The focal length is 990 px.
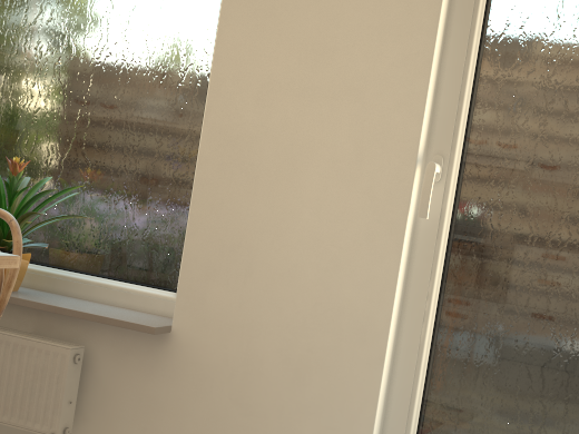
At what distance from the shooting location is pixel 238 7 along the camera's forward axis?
2.95 m

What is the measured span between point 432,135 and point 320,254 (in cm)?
47

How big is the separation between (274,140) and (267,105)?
11 cm

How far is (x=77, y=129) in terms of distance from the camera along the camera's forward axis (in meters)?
3.36

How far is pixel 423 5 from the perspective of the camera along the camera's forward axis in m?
2.72

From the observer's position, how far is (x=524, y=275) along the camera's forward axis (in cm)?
269

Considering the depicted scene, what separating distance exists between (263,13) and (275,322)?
897 millimetres

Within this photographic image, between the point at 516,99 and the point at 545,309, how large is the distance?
0.59 m

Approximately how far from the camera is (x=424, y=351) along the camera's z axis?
109 inches

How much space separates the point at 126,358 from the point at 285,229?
25.6 inches

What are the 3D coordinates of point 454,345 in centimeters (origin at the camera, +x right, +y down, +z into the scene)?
(47, 37, 276)

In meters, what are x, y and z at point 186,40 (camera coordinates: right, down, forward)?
(-0.32, -0.56, 3.21)

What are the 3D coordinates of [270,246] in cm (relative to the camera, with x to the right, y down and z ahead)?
(-5, 9, 288)

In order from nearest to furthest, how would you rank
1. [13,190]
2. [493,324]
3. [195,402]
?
[493,324] → [195,402] → [13,190]

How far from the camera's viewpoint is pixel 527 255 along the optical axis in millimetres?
2693

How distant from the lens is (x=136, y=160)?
3271mm

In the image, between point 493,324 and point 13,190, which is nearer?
point 493,324

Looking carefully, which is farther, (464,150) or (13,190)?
(13,190)

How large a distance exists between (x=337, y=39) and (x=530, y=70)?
552 mm

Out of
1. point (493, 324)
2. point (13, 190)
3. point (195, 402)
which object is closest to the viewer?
point (493, 324)

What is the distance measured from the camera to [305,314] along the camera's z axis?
2.82 meters

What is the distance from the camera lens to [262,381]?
287 cm

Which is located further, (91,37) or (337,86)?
(91,37)
